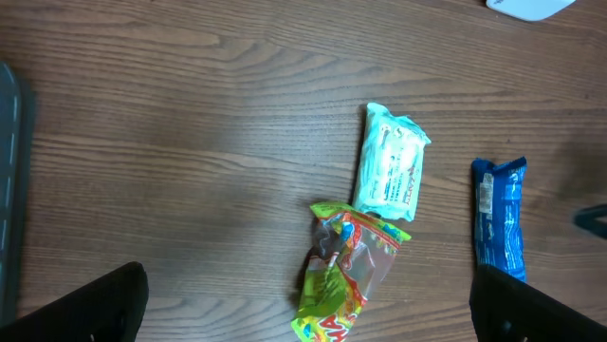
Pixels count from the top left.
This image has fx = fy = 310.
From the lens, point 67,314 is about 3 inches away.
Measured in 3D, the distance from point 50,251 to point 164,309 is 5 inches.
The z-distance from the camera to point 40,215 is 12 inches.
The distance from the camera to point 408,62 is 14 inches.
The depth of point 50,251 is 12 inches.
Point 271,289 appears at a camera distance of 14 inches.
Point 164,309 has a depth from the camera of 13 inches.
